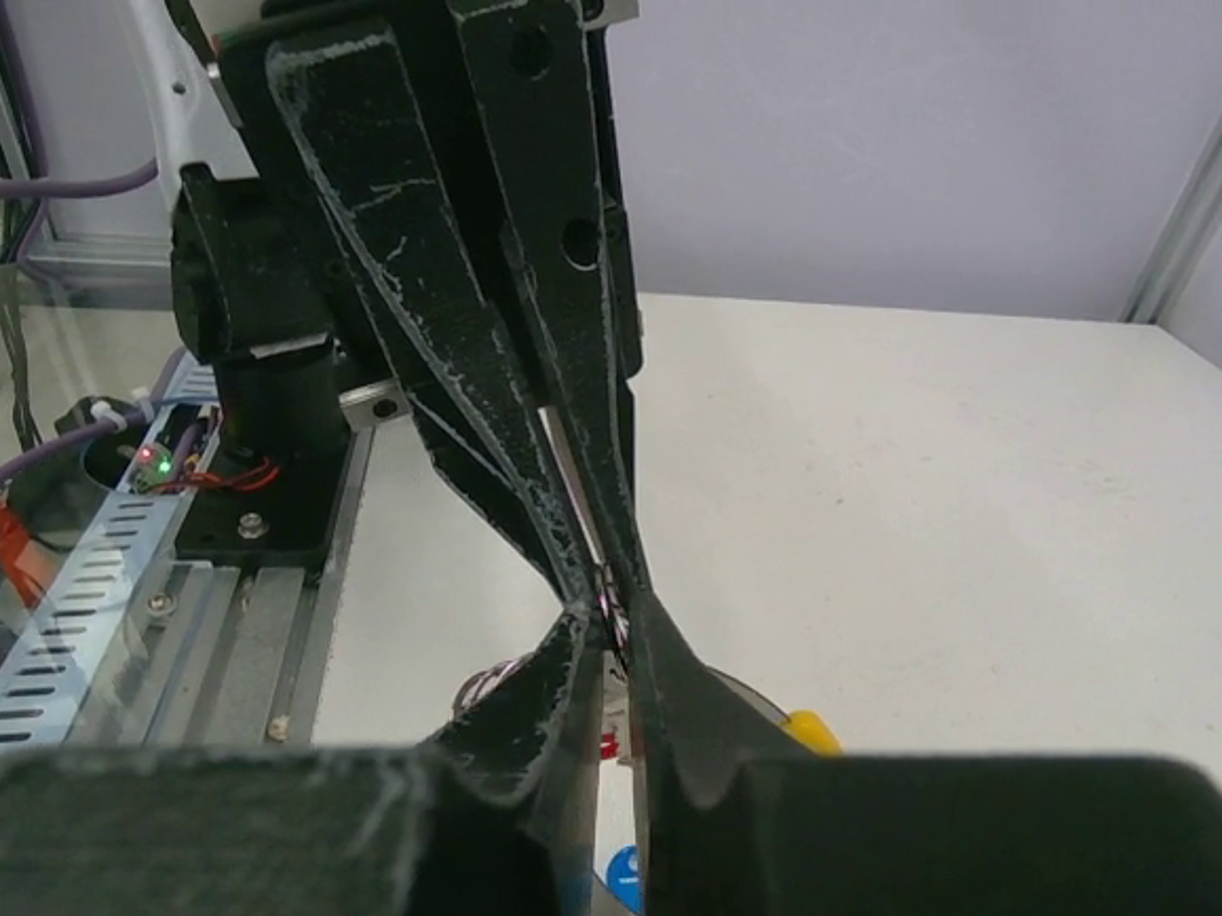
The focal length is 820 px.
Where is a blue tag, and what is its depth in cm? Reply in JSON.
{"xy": [623, 885], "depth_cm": 28.1}
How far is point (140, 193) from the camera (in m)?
0.651
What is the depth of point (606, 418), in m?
0.159
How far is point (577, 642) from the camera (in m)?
0.122
